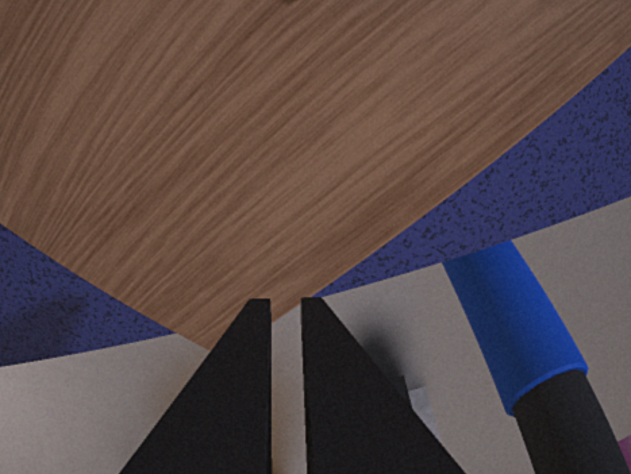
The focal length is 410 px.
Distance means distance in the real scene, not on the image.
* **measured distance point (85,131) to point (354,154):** 11.8 cm
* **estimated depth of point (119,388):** 135.6 cm
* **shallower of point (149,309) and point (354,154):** Point (354,154)
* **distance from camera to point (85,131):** 15.1 cm
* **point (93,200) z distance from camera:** 17.3 cm
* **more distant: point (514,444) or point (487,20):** Point (514,444)
